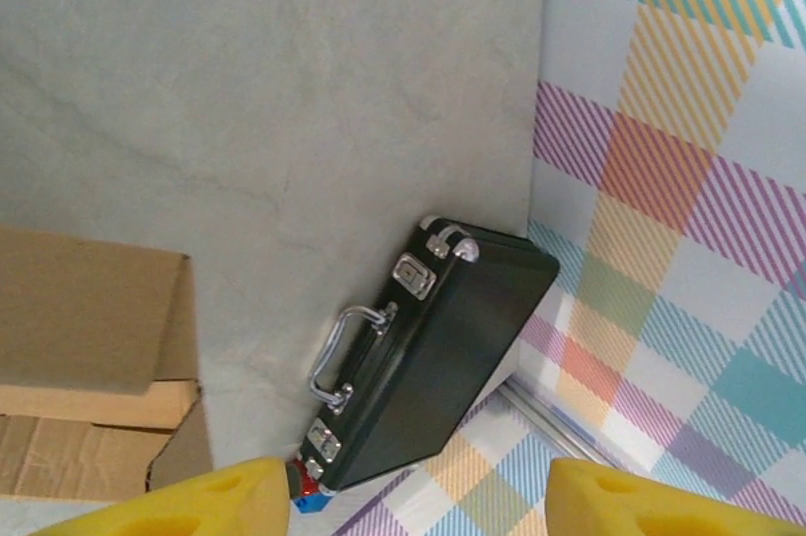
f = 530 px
Left or right: where is the case at (435,352) relative to the jaws? Answer: right
gripper pushed 480 mm where it points... still short of the case at (435,352)? Answer: no
